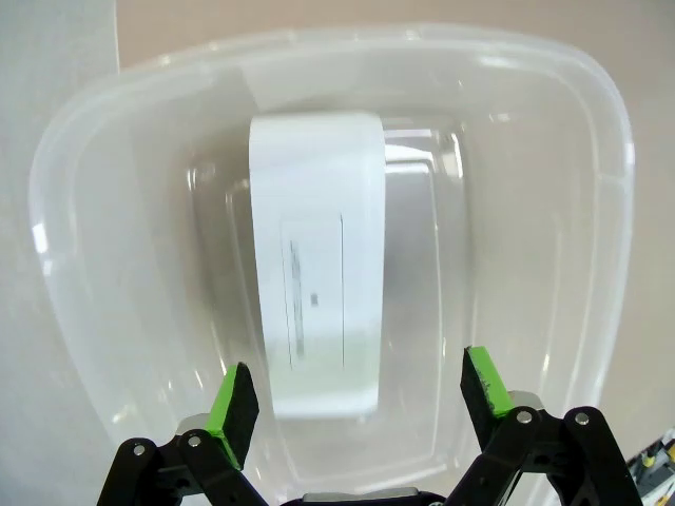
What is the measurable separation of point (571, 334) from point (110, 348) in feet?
1.120

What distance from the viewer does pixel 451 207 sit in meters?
0.218

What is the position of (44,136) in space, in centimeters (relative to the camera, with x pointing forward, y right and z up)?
(16.9, -17.1, 7.1)

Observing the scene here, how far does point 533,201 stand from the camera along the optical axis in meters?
0.224

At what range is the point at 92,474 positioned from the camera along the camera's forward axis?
0.247 meters

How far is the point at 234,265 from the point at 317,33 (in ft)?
0.440

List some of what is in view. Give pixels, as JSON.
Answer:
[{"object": "clear plastic tub", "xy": [591, 137]}, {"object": "bare white clock", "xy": [316, 264]}]

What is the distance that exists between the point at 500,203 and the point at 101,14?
0.866 feet

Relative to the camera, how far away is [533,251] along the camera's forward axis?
0.235m

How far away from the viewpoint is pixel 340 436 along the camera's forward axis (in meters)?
0.260

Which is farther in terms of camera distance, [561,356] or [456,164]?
[561,356]

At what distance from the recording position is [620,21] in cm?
18.9

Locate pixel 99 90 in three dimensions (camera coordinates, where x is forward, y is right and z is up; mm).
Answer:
(167, -130, 92)

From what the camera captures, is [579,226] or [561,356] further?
[561,356]

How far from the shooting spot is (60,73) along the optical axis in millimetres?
159

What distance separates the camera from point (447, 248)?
22.5 cm

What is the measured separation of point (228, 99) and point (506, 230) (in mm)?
183

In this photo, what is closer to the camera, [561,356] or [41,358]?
[41,358]
